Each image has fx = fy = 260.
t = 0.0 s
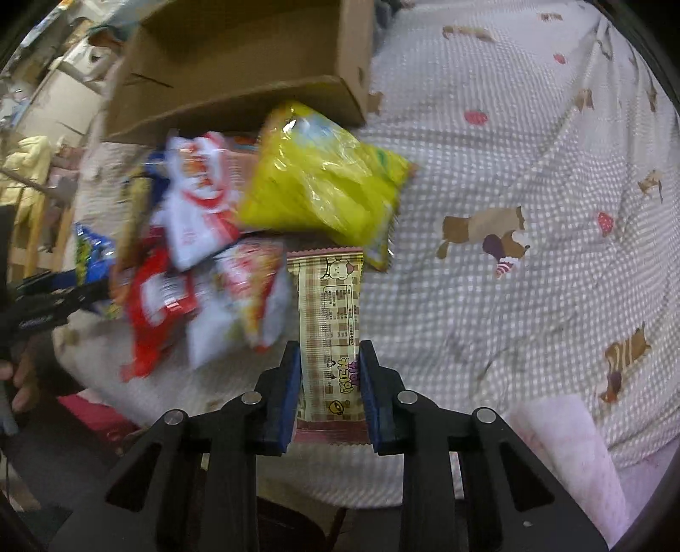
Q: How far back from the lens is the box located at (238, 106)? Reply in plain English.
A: From the lens, the box located at (238, 106) is about 16.4 cm away.
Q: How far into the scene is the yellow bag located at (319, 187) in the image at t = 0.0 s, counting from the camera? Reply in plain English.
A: The image puts the yellow bag located at (319, 187) in the image at t = 0.0 s at a depth of 12.5 cm.
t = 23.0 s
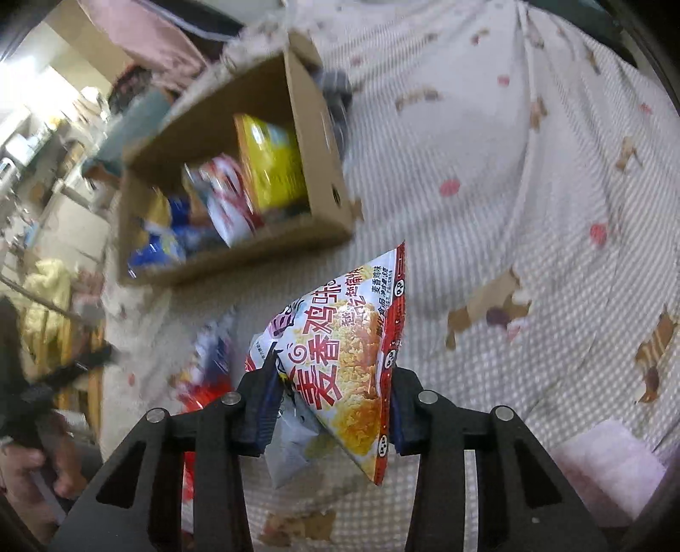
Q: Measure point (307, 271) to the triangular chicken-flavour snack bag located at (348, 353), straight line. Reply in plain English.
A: From point (307, 271) to the triangular chicken-flavour snack bag located at (348, 353) it is 15.8 cm.
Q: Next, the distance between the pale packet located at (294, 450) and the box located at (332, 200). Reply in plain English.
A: The pale packet located at (294, 450) and the box located at (332, 200) are 18.1 cm apart.
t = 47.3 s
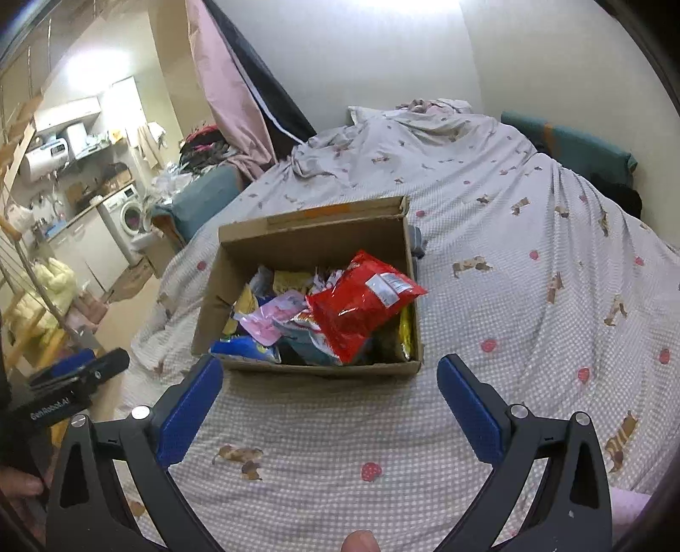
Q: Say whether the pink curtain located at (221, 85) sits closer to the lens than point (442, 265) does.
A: no
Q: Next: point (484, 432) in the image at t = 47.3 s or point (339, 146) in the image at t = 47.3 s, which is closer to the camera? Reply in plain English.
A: Looking at point (484, 432) in the image at t = 47.3 s and point (339, 146) in the image at t = 47.3 s, the camera sits closer to point (484, 432) in the image at t = 47.3 s.
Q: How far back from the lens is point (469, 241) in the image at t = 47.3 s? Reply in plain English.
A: Point (469, 241) in the image at t = 47.3 s sits 45.0 cm from the camera.
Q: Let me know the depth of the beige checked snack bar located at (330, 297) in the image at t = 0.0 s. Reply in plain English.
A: The z-distance from the camera to the beige checked snack bar located at (330, 297) in the image at t = 0.0 s is 11.6 cm.
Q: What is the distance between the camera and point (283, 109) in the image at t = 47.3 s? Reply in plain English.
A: The distance between the camera and point (283, 109) in the image at t = 47.3 s comes out to 118.3 cm.
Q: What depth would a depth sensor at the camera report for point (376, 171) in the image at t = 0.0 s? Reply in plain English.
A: The image puts point (376, 171) in the image at t = 0.0 s at a depth of 13.2 cm.
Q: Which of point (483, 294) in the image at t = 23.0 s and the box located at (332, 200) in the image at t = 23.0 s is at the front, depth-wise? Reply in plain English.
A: Comparing how far point (483, 294) in the image at t = 23.0 s and the box located at (332, 200) in the image at t = 23.0 s are from the camera, the nearer is point (483, 294) in the image at t = 23.0 s.
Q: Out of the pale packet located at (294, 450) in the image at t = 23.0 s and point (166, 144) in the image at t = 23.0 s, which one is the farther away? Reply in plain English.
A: Seen from the camera, of the pale packet located at (294, 450) in the image at t = 23.0 s and point (166, 144) in the image at t = 23.0 s the further one is point (166, 144) in the image at t = 23.0 s.
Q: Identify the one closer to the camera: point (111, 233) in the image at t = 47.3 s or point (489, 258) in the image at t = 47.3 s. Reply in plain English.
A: In the depth comparison of point (111, 233) in the image at t = 47.3 s and point (489, 258) in the image at t = 47.3 s, the closer one is point (489, 258) in the image at t = 47.3 s.
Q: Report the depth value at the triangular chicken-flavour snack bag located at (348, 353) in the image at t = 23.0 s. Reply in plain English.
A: The distance from the camera to the triangular chicken-flavour snack bag located at (348, 353) in the image at t = 23.0 s is 9.3 cm.
